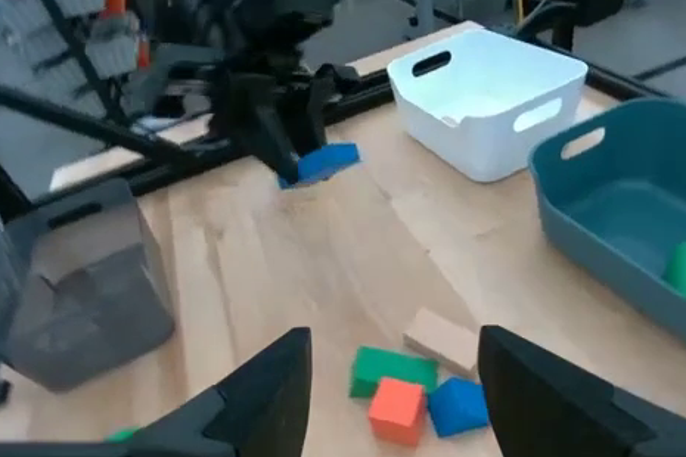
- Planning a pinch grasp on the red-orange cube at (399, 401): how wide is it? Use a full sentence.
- The breadth of the red-orange cube at (399, 401) is about 3.5 cm.
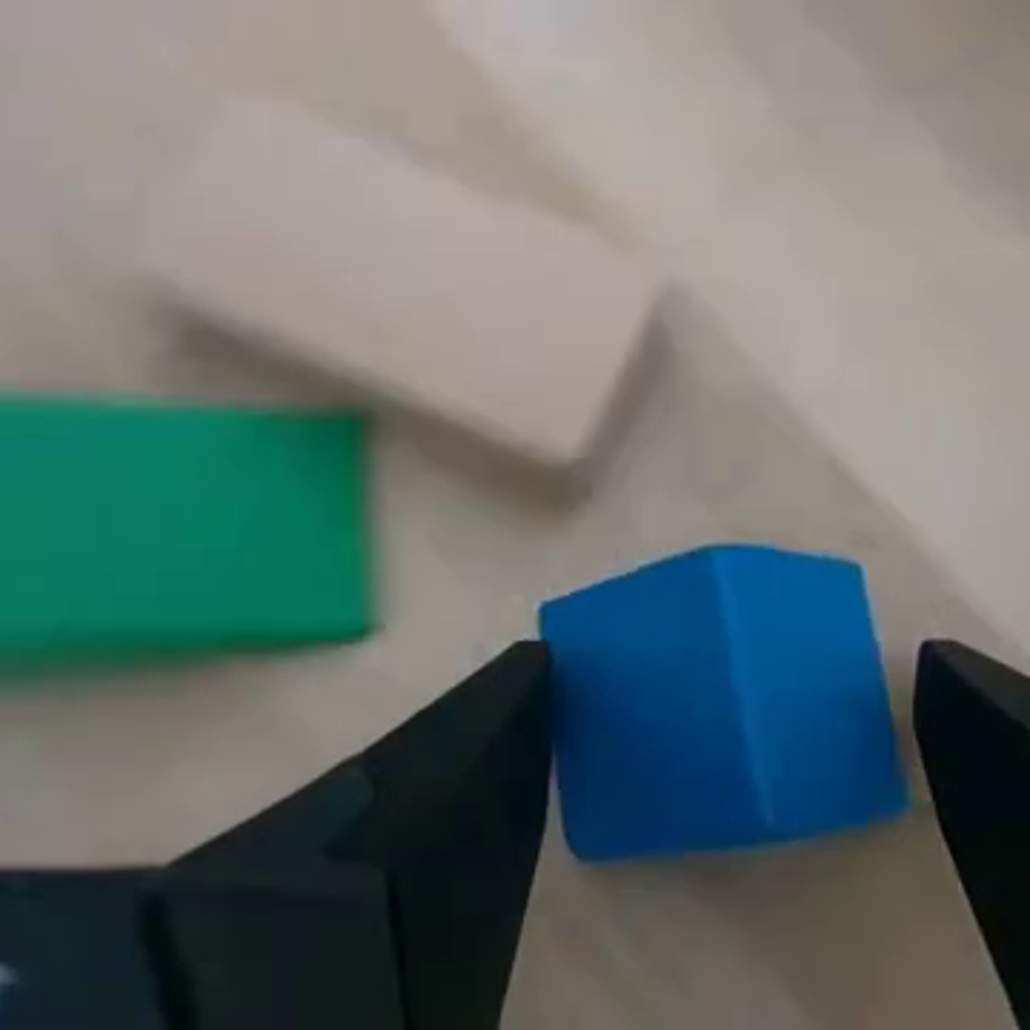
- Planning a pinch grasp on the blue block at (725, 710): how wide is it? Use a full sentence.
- The breadth of the blue block at (725, 710) is about 3.4 cm.
